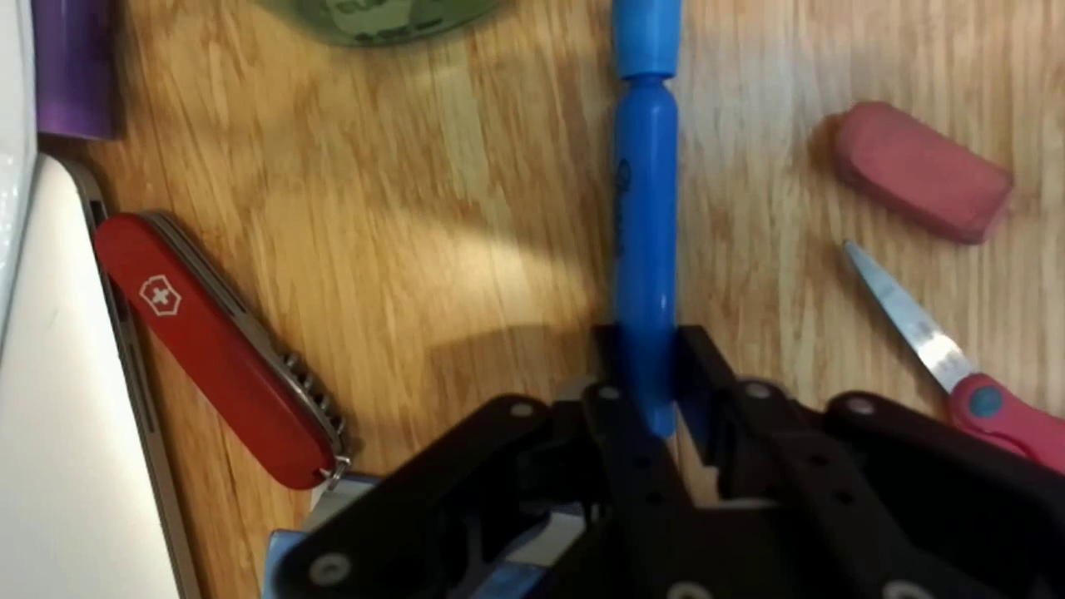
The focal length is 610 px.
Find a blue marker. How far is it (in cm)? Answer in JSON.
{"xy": [646, 200], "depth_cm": 16.2}
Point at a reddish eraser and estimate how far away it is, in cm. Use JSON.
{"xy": [923, 170], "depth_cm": 16.6}
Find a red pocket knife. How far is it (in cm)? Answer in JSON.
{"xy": [216, 350], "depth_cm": 16.4}
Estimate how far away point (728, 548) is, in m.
0.085
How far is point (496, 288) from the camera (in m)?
0.181
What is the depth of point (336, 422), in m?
0.182
